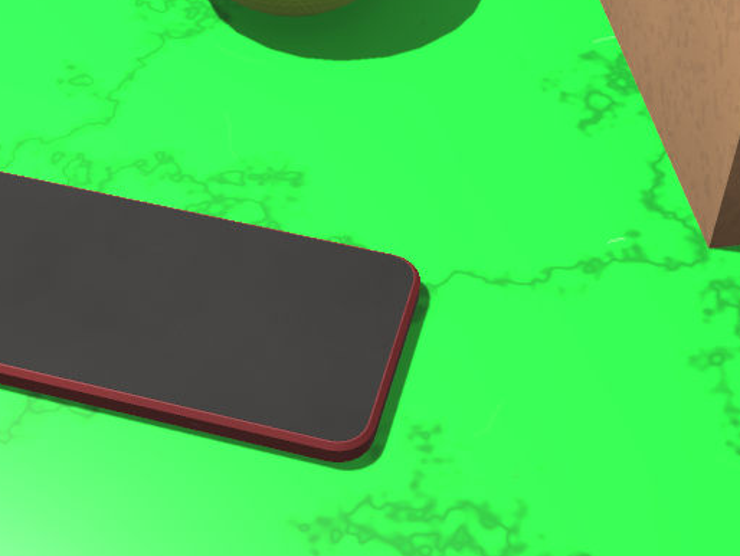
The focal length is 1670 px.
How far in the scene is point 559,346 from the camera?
0.47 metres

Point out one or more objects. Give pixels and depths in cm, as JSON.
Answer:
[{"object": "phone", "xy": [146, 311], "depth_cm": 45.7}]

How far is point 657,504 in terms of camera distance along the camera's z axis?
1.414 feet

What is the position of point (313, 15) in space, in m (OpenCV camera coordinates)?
(-0.019, -0.088, 0.557)

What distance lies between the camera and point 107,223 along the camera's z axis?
0.48m

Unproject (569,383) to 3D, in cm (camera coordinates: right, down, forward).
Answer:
(5.4, 2.9, 45.6)

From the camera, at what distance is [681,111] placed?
1.644 feet

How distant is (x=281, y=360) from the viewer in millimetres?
447

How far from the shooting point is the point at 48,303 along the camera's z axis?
45.7 centimetres

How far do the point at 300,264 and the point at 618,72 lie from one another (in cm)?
13.8

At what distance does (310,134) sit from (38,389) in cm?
12.7

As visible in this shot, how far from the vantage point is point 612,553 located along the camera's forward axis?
16.56 inches

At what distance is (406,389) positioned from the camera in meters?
0.45
